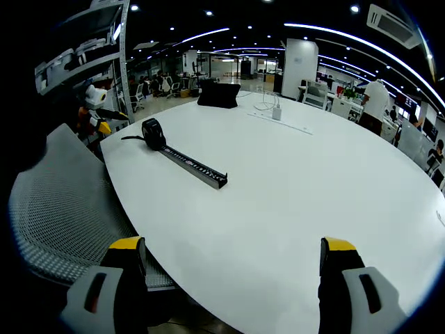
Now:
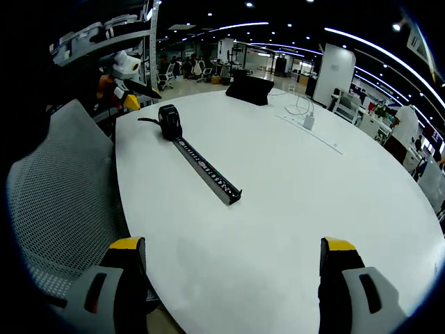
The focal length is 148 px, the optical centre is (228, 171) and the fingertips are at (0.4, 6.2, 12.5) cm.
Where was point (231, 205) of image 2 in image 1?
[220, 188]
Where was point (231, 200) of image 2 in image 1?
[220, 184]
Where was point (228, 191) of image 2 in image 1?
[215, 177]
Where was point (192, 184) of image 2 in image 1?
[181, 179]
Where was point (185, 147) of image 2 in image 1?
[171, 152]
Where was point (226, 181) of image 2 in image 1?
[212, 170]
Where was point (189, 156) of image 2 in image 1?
[176, 159]
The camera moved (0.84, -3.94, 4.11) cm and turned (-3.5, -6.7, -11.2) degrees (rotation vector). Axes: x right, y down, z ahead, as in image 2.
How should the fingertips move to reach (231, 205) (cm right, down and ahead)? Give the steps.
Same point in image 1: (220, 188)
Lens distortion: small
Corrected for the turn = (220, 188) rotated by (3.5, 6.7, 11.2) degrees = (235, 179)
Parallax in y = 179 − 205 = -26 px
Pixels from centre = 179 − 171 = 8 px
Depth = (focal length × move down − pixels from centre × move ahead) / parallax = (148 × (-3.94) − 8 × 4.11) / (-26) = (-583.12 − 32.88) / (-26) = -616 / (-26) = 23.7 cm
Right of the camera = (x − centre x) × depth / focal length = (231 − 228) × 23.7 / 148 = 0.5 cm
Down from the camera = (y − centre y) × depth / focal length = (205 − 171) × 23.7 / 148 = 5.4 cm
Offset = (right, down, depth) − fingertips = (0.5, 5.4, 23.7) − (0.4, 6.2, 12.5) = (0.1, -0.8, 11.2) cm
Would closing now pinch that exact spot? no
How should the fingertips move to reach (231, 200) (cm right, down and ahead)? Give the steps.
Same point in image 1: (220, 184)
Lens distortion: small
Corrected for the turn = (220, 184) rotated by (3.5, 6.7, 11.2) degrees = (236, 175)
Parallax in y = 175 − 200 = -25 px
Pixels from centre = 175 − 171 = 4 px
Depth = (focal length × move down − pixels from centre × move ahead) / parallax = (148 × (-3.94) − 4 × 4.11) / (-25) = (-583.12 − 16.44) / (-25) = -599.56 / (-25) = 24.0 cm
Right of the camera = (x − centre x) × depth / focal length = (231 − 228) × 24.0 / 148 = 0.5 cm
Down from the camera = (y − centre y) × depth / focal length = (200 − 171) × 24.0 / 148 = 4.7 cm
Offset = (right, down, depth) − fingertips = (0.5, 4.7, 24.0) − (0.4, 6.2, 12.5) = (0.1, -1.5, 11.5) cm
Would closing now pinch that exact spot? no
